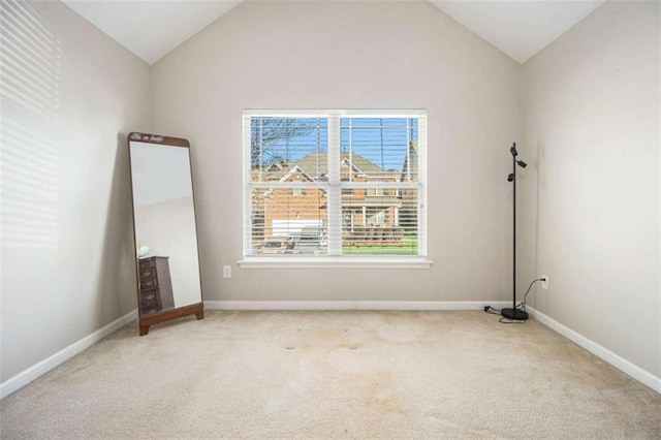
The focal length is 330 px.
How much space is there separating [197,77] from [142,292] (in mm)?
1989

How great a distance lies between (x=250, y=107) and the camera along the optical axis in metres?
3.11

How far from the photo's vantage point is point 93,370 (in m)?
2.01

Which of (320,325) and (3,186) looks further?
(320,325)

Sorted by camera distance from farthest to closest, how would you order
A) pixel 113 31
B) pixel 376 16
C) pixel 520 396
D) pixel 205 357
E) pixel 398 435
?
pixel 376 16 > pixel 113 31 > pixel 205 357 > pixel 520 396 > pixel 398 435

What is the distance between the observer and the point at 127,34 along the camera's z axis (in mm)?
2650

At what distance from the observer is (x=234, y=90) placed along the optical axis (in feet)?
10.2

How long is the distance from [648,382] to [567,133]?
1.69 metres

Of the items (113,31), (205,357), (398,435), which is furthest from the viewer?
(113,31)

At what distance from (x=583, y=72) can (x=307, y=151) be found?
2.23m

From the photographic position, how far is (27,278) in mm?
1896

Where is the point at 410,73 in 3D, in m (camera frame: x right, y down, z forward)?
(0.75, -1.37, 3.08)

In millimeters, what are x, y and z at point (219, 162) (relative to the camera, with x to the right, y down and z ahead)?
(-1054, -544, 3127)

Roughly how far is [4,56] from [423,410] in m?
2.85

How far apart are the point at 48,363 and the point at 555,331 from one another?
3541 millimetres

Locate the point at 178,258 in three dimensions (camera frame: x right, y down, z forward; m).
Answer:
(-1.31, 0.33, 2.84)

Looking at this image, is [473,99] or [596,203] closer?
[596,203]

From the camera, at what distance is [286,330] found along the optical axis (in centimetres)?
264

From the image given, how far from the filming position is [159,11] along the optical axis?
8.58 ft

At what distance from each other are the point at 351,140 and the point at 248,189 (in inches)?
43.7

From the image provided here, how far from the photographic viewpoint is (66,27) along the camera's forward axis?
2189mm

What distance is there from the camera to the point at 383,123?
10.4 feet
